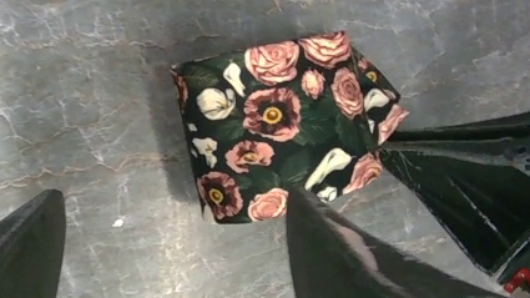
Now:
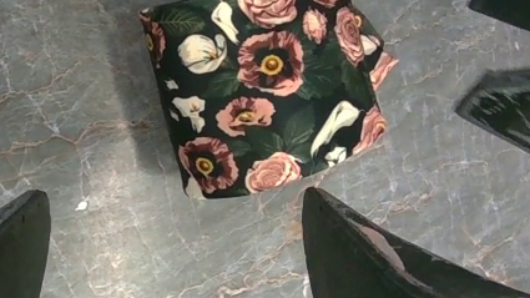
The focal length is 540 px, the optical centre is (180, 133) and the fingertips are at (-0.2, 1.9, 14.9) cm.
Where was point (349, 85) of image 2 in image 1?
[343, 135]
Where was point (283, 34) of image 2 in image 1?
[283, 90]
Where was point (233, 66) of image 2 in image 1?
[240, 115]
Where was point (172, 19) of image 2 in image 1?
[193, 75]
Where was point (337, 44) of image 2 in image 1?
[332, 99]
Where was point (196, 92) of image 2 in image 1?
[210, 135]
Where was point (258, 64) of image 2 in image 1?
[261, 114]
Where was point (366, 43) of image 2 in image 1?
[377, 96]
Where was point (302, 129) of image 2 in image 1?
[297, 169]
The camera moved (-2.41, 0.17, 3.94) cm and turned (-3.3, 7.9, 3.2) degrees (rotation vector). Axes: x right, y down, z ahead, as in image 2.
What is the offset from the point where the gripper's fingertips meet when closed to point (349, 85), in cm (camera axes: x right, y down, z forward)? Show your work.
Match in image 1: (343, 135)
Lens distortion: small
Corrected for the turn = (343, 135) rotated by (3.3, -7.9, -3.2) degrees = (264, 97)
Shift in x = 264 - 349 = -85 px
Pixels from centre = 264 - 180 = 84 px
Depth = (focal length · move right - pixels from centre · move ahead) / shift = (540 · (-2.41) - 84 · 3.94) / (-85) = (-1301.4 - 330.96) / (-85) = -1632.36 / (-85) = 19.2 cm
Right of the camera = (x - centre x) · depth / focal length = (349 - 180) · 19.2 / 540 = 6.0 cm
Down from the camera = (y - centre y) · depth / focal length = (85 - 133) · 19.2 / 540 = -1.7 cm
Offset = (right, down, depth) - fingertips = (6.0, -1.7, 19.2) - (-0.2, 1.9, 14.9) = (6.2, -3.6, 4.3) cm
Is that point where the fingertips would close? no
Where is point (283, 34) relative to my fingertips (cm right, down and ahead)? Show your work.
Match in image 1: (283, 90)
Lens distortion: small
Corrected for the turn = (283, 90) rotated by (3.3, -7.9, -3.2) degrees = (204, 56)
Shift in x = 204 - 283 = -79 px
Pixels from centre = 204 - 180 = 24 px
Depth = (focal length · move right - pixels from centre · move ahead) / shift = (540 · (-2.41) - 24 · 3.94) / (-79) = (-1301.4 - 94.56) / (-79) = -1395.96 / (-79) = 17.7 cm
Right of the camera = (x - centre x) · depth / focal length = (283 - 180) · 17.7 / 540 = 3.4 cm
Down from the camera = (y - centre y) · depth / focal length = (34 - 133) · 17.7 / 540 = -3.2 cm
Offset = (right, down, depth) - fingertips = (3.4, -3.2, 17.7) - (-0.2, 1.9, 14.9) = (3.6, -5.1, 2.8) cm
Is that point where the fingertips would close? no
